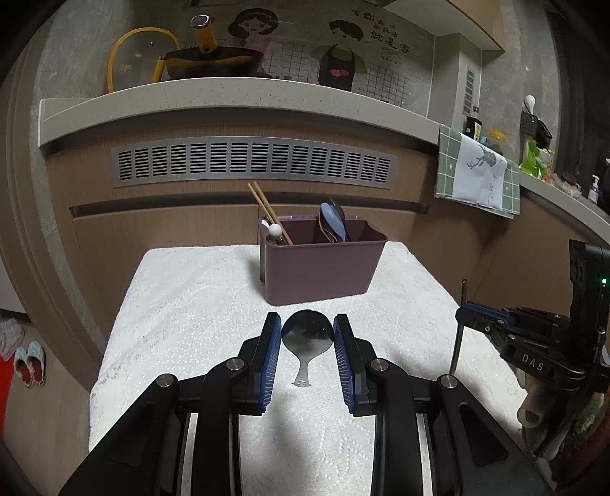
Q1. How far is the metal spoon at pixel (x=307, y=336) from me, looking through this camera? Answer in a sentence.
A1. I'd say 11.4 cm.

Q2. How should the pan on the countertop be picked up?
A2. By its handle

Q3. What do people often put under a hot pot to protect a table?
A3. A trivet

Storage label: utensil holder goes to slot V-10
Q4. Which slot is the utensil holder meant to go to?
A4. V-10

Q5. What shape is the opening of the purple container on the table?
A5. Roughly rectangular

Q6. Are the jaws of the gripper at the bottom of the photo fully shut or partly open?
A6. Partly open

